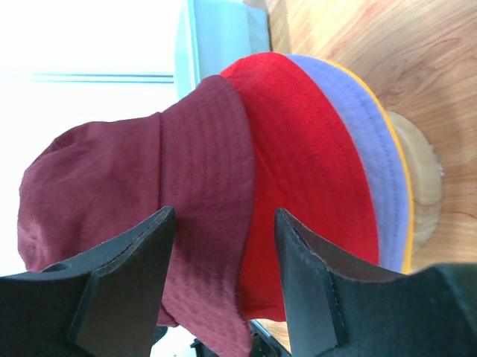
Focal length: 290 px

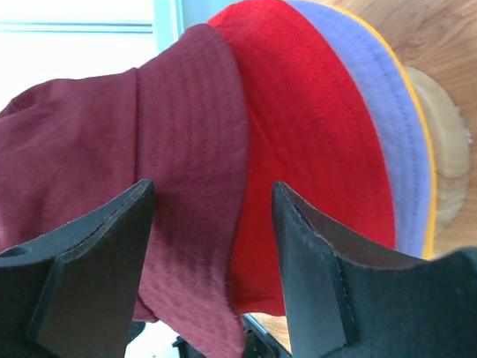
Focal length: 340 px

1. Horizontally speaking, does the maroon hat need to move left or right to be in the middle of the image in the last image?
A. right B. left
A.
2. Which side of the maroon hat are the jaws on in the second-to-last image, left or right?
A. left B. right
B.
